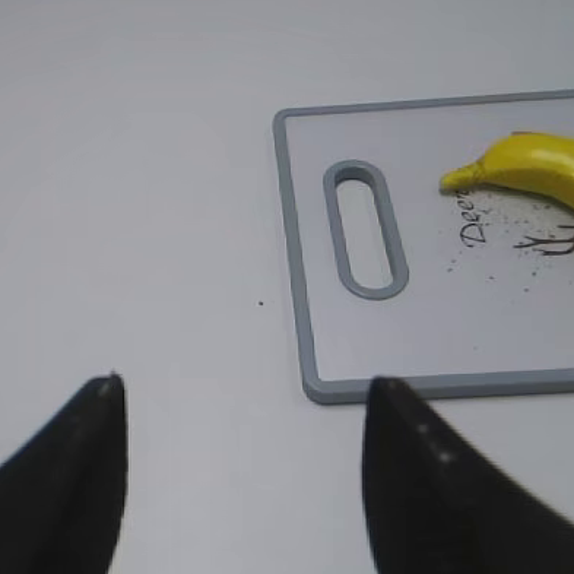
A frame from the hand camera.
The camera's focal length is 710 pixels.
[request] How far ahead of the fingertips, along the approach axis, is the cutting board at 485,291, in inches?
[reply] 10.6 in
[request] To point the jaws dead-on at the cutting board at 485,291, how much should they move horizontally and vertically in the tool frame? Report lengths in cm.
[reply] right 13.9 cm and down 9.6 cm
